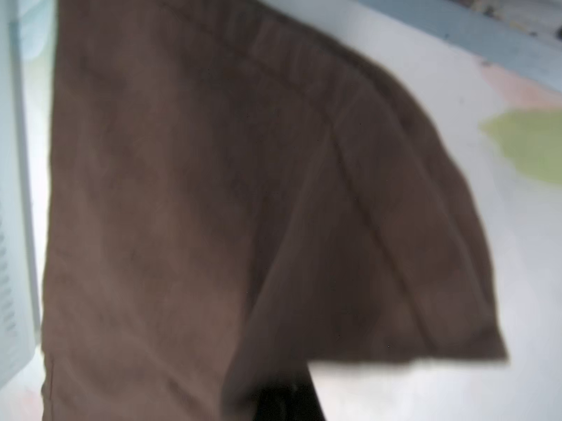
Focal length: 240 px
How much deeper does the spot at column 169, row 296 sit in the image than the spot at column 410, row 396? In cm, please. Digits only.
2.9
How much deeper does the spot at column 23, row 134 sit in the image than the spot at column 561, row 344? In cm, please. Digits only.
7.9
How much deeper does the spot at column 236, row 93 sit in the image than the spot at column 474, row 130? In cm, please. Digits only.
2.2
What is the distance between the camera and the spot at column 168, row 148? In cm, please. Digits only.
10.8
how far between the spot at column 23, row 134 and the spot at column 236, row 93
In cm, please. Digits only.
15.2
Judging from the image, how far is the spot at column 474, row 130 from the spot at column 168, row 148? In cm, please. Digits only.
11.4
